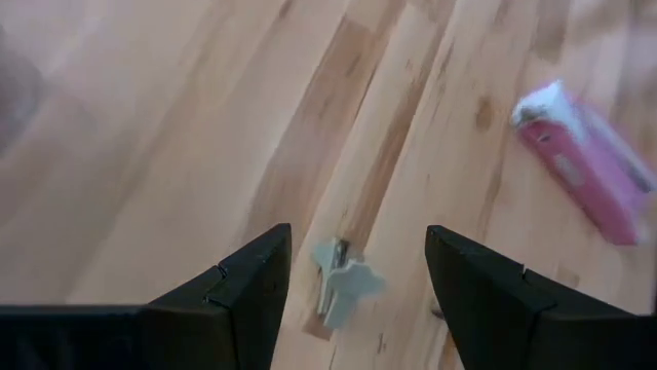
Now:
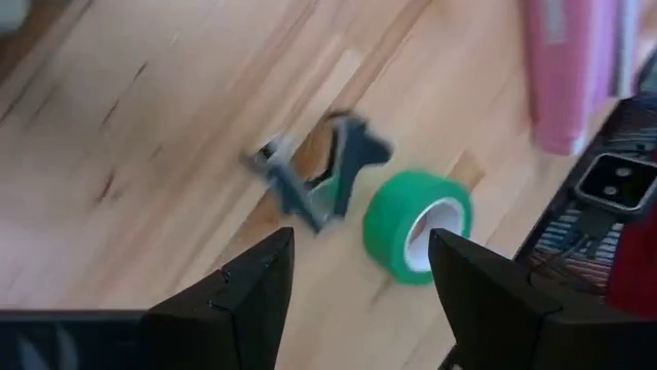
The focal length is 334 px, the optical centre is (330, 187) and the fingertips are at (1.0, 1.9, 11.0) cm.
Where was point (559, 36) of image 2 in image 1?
[580, 179]
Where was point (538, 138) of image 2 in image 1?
[607, 237]
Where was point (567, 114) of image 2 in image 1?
[616, 215]
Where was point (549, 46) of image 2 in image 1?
[577, 185]
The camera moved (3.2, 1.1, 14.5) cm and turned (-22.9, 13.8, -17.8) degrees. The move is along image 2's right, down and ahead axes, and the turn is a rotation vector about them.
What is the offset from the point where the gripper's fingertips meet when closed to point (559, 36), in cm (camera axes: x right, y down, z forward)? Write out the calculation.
Match in image 1: (580, 179)
Lens distortion: small
With the camera's turn undone = (580, 179) rotated by (22.9, -13.8, 17.8) degrees = (491, 111)
Parallax in y = 111 − 36 = 75 px
Pixels from centre = 111 − 187 = -76 px
Depth = (focal length × move down − pixels from centre × move ahead) / parallax = (334 × 1.1 − (-76) × 14.5) / 75 = (367.4 − (-1102)) / 75 = 1469.4 / 75 = 19.6 cm
Right of the camera ≈ 13.7 cm
Down from the camera ≈ -9.0 cm
Offset = (right, down, depth) − fingertips = (13.7, -9.0, 19.6) − (1.0, 1.9, 11.0) = (12.7, -10.9, 8.6) cm
Between the fingers? no
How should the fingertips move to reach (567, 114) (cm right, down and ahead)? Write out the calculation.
Match in image 1: (616, 215)
Lens distortion: small
With the camera's turn undone = (616, 215) rotated by (22.9, -13.8, 17.8) degrees = (500, 150)
Parallax in x = 500 − 567 = -67 px
Pixels from centre = 500 − 330 = 170 px
Depth = (focal length × move right − pixels from centre × move ahead) / parallax = (334 × 3.2 − 170 × 14.5) / (-67) = (1068.8 − 2465) / (-67) = -1396.2 / (-67) = 20.8 cm
Right of the camera ≈ 15.0 cm
Down from the camera ≈ -4.6 cm
Offset = (right, down, depth) − fingertips = (15.0, -4.6, 20.8) − (1.0, 1.9, 11.0) = (14.0, -6.5, 9.8) cm
Between the fingers? no
